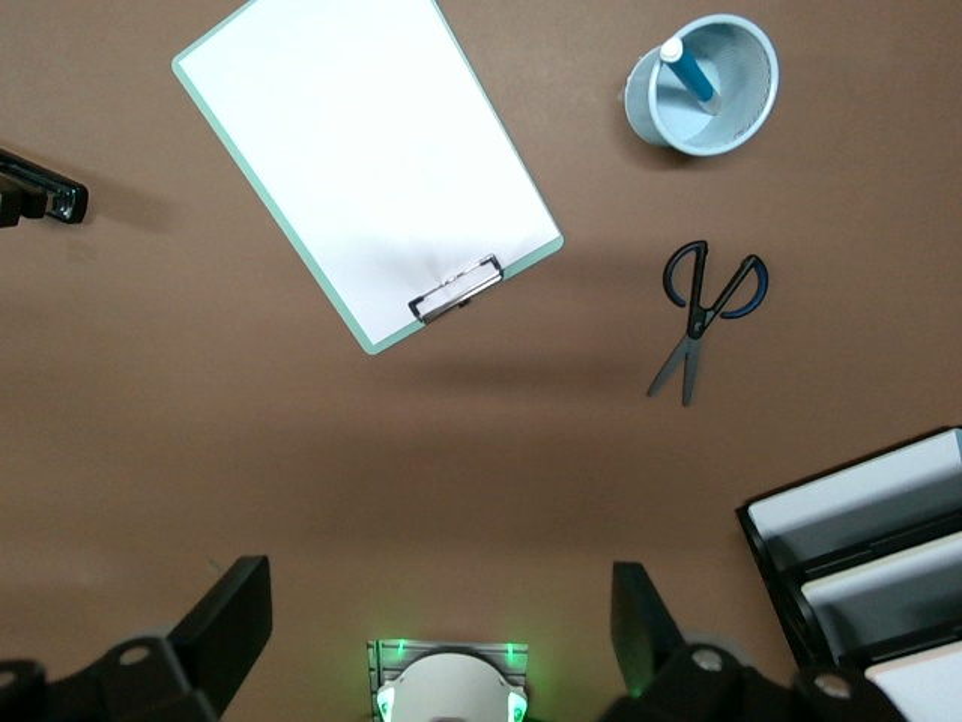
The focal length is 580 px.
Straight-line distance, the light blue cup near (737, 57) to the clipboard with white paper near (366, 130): thirty centimetres.
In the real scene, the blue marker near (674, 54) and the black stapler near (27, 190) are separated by fifty-three centimetres, point to point.
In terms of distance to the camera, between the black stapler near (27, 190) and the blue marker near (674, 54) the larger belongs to the black stapler.
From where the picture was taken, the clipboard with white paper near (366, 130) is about fifty-one centimetres away.
